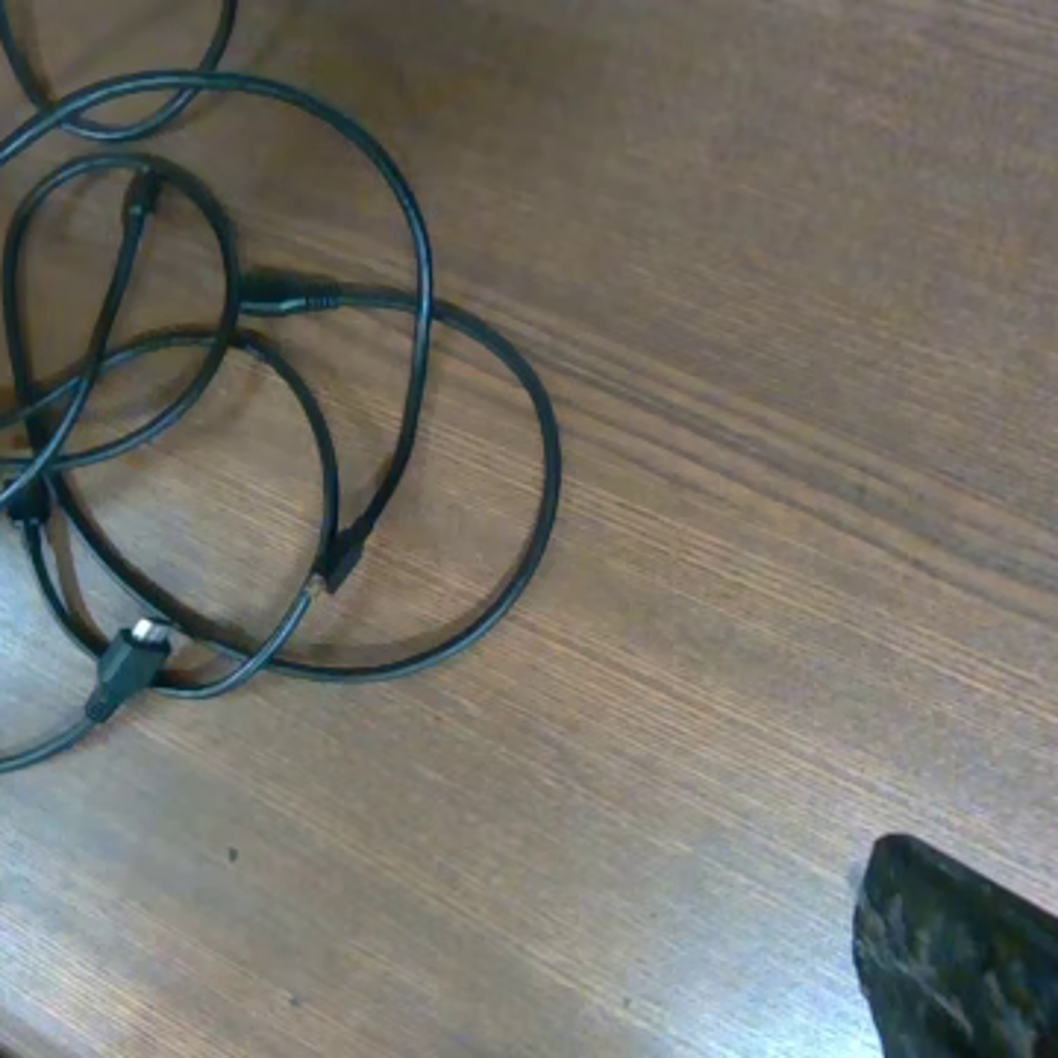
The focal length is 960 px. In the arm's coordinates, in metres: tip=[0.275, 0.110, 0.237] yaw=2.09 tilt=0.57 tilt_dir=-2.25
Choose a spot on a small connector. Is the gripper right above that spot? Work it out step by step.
Small connector: pixel (133, 659)
Going straight down, the gripper lands at: (593, 697)
Error right in the image ≈ -0.174 m
Error up in the image ≈ 0.010 m
Image right, in the arm's axes = (cos(yaw), sin(yaw)) = (cos(2.09), sin(2.09)) = (-0.496, 0.868)
Image up, in the arm's axes = (-sin(yaw), cos(yaw)) = (-0.868, -0.496)
Move = error right * image right + error up * image up = -0.174 * (-0.496, 0.868) + 0.010 * (-0.868, -0.496) = (0.078, -0.156) m
New position = tip + move = (0.275, 0.110) + (0.078, -0.156) = (0.353, -0.046) m
Distance to move = sqrt(0.078^2 + (-0.156)^2) = 0.174 m
Lined up (within 0.02 m)? 0.174 >= 0.02, so no
